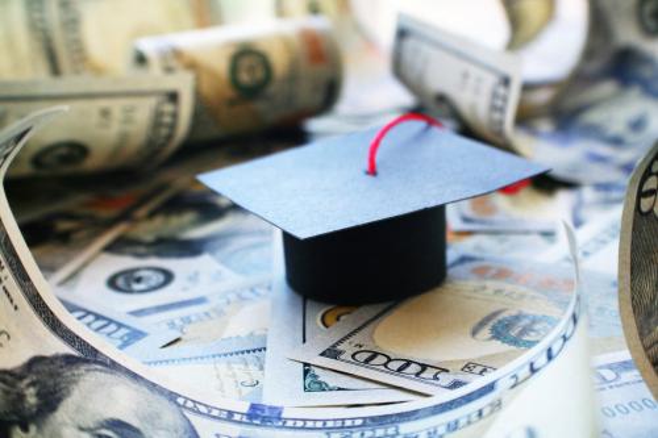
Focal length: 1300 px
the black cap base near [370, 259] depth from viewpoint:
28.6 cm
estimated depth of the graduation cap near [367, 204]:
28.3 cm
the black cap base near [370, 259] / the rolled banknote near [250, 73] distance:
12.8 cm
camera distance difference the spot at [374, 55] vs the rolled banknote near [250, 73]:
11.4 cm
